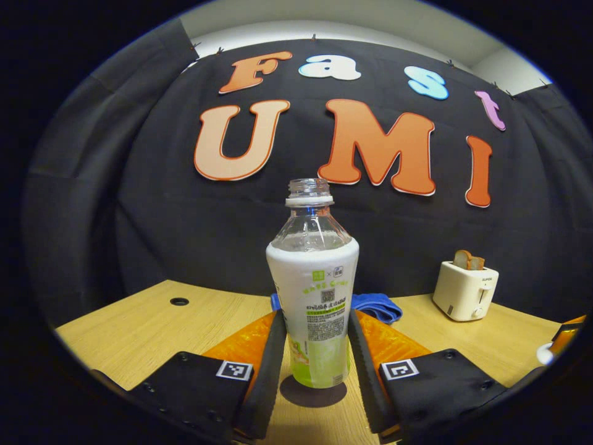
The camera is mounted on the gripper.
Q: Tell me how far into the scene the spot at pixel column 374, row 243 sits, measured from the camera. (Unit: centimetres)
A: 50.3 centimetres
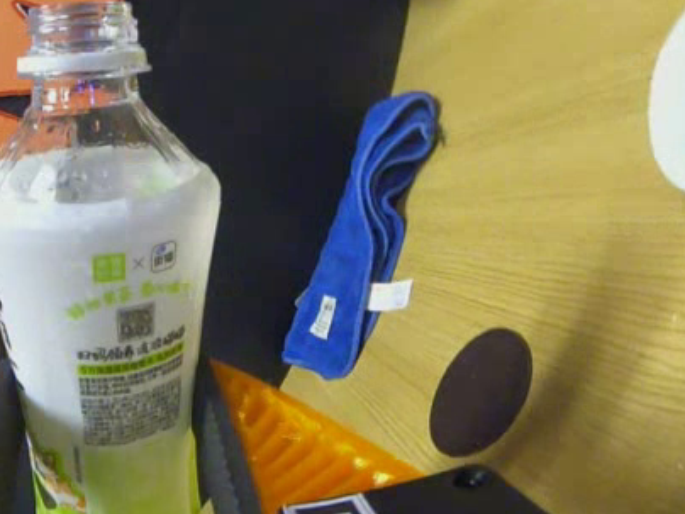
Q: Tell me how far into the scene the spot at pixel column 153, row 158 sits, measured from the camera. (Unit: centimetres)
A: 9.5 centimetres
